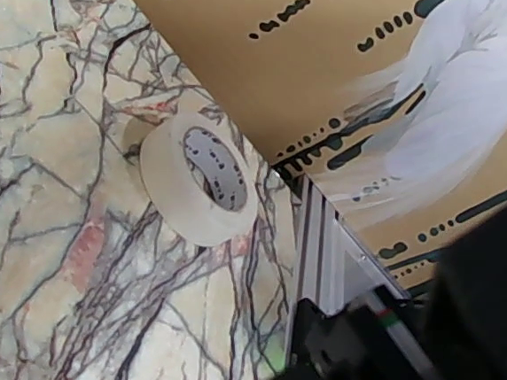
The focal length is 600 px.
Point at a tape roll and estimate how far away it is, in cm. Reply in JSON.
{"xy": [195, 175], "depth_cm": 46.9}
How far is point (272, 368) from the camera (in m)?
0.48
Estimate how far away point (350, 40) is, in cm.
68.5
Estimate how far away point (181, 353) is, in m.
0.39
